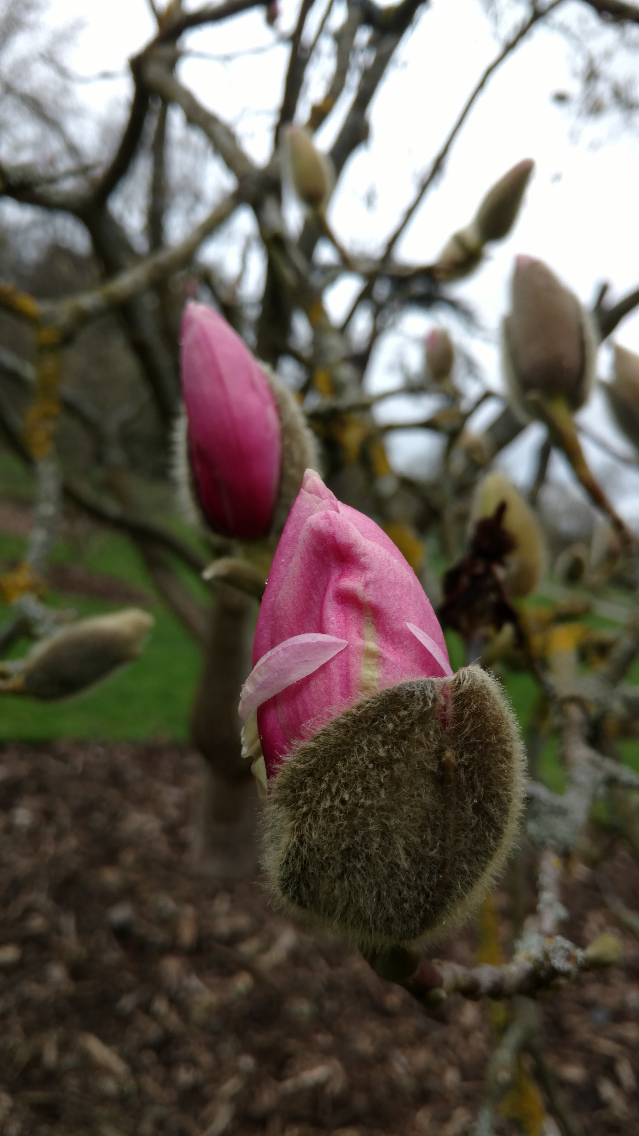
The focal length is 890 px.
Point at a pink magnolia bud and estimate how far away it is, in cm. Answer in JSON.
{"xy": [373, 736], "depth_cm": 12.2}
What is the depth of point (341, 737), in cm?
12.2
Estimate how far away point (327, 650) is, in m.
0.124
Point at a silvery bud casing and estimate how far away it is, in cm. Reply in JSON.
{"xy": [546, 341], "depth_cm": 24.1}
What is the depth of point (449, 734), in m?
0.126
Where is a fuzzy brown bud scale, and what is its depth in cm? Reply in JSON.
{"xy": [398, 810], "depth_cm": 12.4}
